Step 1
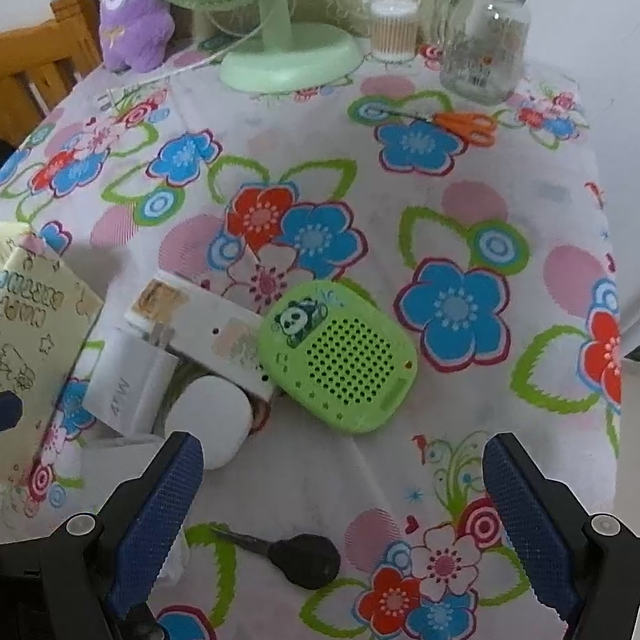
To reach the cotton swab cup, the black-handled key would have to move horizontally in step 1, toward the right.
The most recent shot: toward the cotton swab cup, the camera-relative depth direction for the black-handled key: farther
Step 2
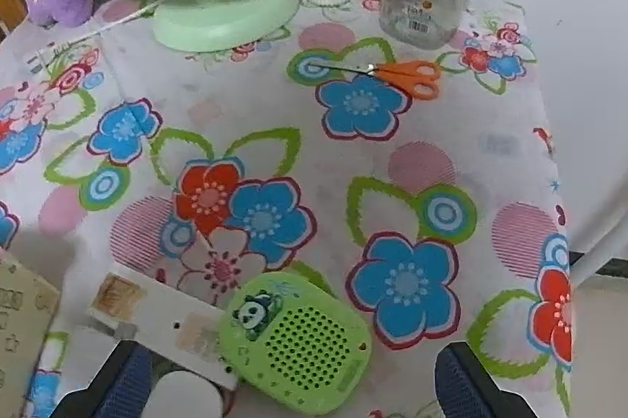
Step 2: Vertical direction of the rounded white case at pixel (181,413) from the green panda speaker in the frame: down
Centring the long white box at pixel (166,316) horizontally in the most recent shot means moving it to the right.
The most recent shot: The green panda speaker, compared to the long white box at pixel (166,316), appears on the right side in the image.
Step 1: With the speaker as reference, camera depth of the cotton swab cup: farther.
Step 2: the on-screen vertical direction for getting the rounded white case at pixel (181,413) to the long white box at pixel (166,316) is up
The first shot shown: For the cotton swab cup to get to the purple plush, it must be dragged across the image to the left.
